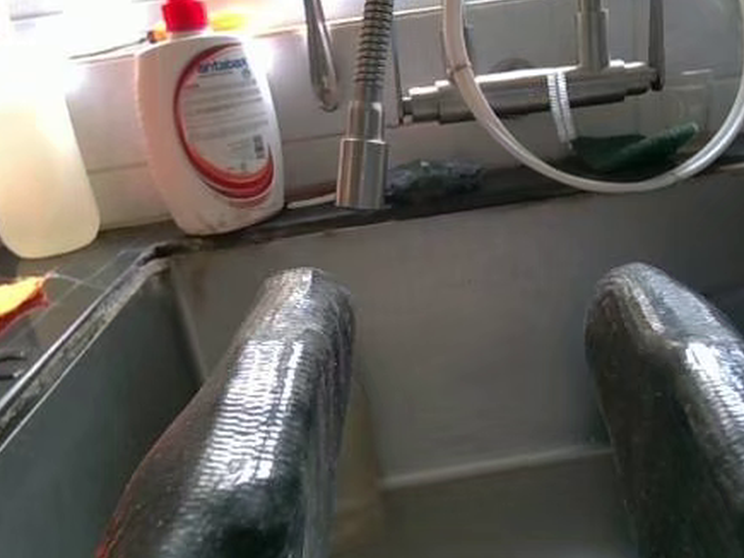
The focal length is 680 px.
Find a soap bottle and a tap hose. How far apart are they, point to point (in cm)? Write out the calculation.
Soap bottle: at (211, 120), depth ≈ 45.6 cm
Tap hose: at (380, 11), depth ≈ 31.2 cm
Gap across the image ≈ 12.5 cm
Depth gap = 45.6 - 31.2 = 14.4 cm
Total distance = sqrt(gap across the image^2 + depth gap^2) = sqrt(12.5^2 + 14.4^2) = 19.1 cm
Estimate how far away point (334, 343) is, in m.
0.081
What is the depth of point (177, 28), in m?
0.450
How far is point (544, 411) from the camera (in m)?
0.539
